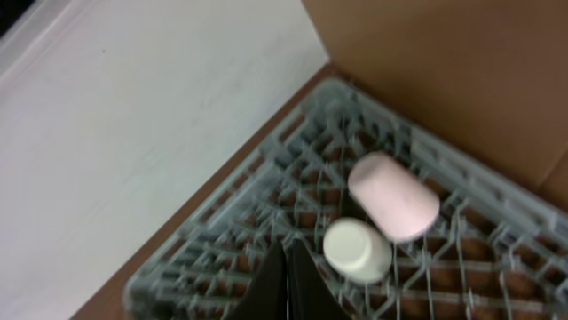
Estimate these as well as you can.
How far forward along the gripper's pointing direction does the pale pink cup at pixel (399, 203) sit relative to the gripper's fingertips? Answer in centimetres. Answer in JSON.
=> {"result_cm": 19.2}
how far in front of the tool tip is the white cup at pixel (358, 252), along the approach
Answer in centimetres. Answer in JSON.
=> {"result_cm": 18.3}
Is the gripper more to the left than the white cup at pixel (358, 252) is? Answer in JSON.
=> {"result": true}
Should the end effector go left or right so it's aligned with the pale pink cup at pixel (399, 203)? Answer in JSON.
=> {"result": "right"}
